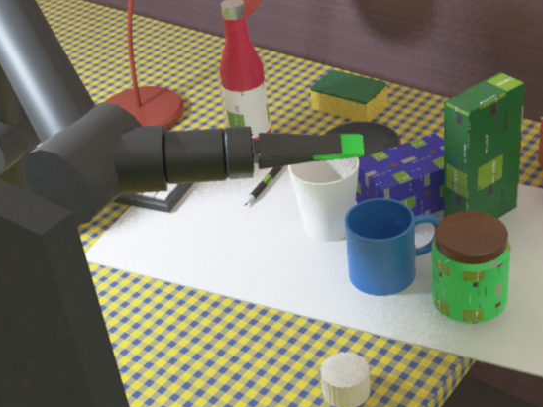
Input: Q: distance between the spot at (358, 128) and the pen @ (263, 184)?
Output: ~0.6ft
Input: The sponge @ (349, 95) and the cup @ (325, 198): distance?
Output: ~1.0ft
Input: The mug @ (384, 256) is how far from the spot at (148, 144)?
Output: ~1.0ft
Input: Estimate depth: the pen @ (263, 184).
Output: ~4.1ft
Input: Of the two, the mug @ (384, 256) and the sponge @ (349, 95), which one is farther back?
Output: the sponge
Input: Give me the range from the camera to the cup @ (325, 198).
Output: ~3.6ft
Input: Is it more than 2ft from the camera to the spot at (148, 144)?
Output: yes
